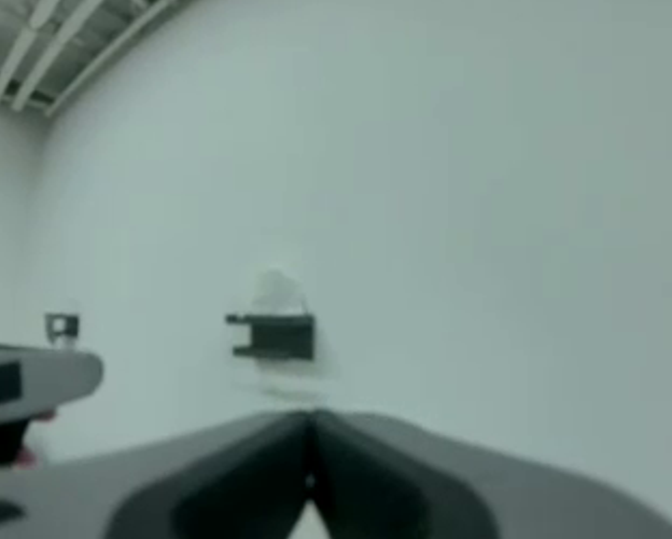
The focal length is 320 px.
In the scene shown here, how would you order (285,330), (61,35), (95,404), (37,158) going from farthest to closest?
(37,158)
(61,35)
(95,404)
(285,330)

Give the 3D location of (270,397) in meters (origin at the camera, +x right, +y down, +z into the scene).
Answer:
(-0.145, 0.292, 0.699)

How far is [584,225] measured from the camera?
0.48m

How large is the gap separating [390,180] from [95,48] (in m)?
2.56

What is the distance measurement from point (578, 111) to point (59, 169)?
2.42 metres

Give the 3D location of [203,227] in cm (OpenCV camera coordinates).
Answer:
(-37.0, -11.7, 85.5)

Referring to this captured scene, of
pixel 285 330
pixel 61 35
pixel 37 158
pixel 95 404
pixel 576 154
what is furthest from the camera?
pixel 37 158

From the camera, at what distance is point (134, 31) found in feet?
4.09

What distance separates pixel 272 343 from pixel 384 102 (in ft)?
1.94

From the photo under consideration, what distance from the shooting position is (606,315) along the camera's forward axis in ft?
1.48

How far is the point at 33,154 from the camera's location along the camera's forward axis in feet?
5.92

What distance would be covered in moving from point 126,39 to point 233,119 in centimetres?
120.5

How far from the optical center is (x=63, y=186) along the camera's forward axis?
56.96 inches

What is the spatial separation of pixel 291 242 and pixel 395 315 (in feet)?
0.93

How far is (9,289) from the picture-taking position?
1.57m

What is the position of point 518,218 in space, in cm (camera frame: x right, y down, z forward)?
(32.0, -8.6, 52.9)

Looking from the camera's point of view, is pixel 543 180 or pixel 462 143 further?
pixel 462 143

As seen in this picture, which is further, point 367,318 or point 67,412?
point 67,412

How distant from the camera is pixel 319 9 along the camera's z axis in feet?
2.57

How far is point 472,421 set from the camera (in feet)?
1.71

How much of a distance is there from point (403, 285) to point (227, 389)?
1.636ft

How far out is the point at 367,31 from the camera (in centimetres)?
70.7

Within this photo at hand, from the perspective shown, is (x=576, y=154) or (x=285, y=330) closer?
(x=576, y=154)
